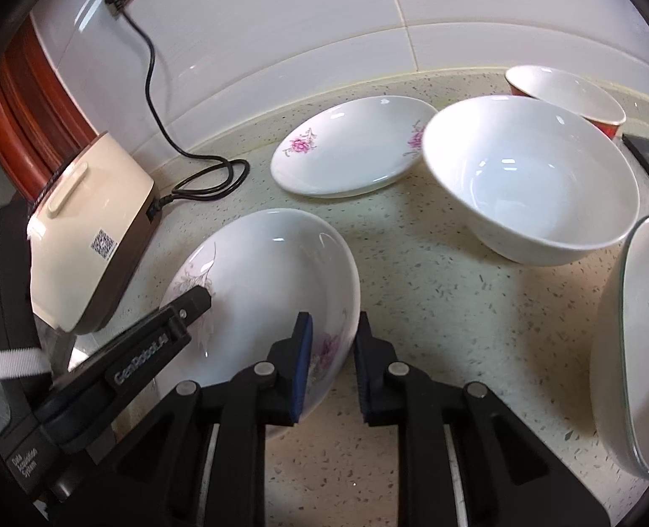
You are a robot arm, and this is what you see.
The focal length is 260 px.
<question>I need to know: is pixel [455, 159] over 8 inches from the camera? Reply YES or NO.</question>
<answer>NO</answer>
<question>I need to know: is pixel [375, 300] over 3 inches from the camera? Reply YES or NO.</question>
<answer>YES</answer>
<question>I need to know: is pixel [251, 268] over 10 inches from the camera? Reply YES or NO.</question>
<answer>NO</answer>
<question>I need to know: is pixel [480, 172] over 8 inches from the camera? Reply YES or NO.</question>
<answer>NO</answer>
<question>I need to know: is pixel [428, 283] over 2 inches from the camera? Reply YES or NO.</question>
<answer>YES</answer>
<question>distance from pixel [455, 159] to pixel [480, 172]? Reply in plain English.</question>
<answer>The real-world distance between pixel [455, 159] and pixel [480, 172] is approximately 1.0 inches.</answer>
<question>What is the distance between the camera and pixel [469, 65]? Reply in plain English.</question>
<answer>In this image, the depth of pixel [469, 65] is roughly 6.5 inches.</answer>
